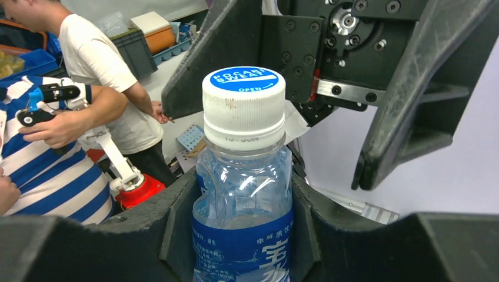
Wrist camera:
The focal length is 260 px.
Query: distance from the cap at x=244, y=97 to the bottle at x=242, y=235?
Result: 0.049 metres
Query: What's the actual width across the cap?
Result: 0.028 metres
Query: In this picture, how far from the camera is the bottle?
Result: 0.092 metres
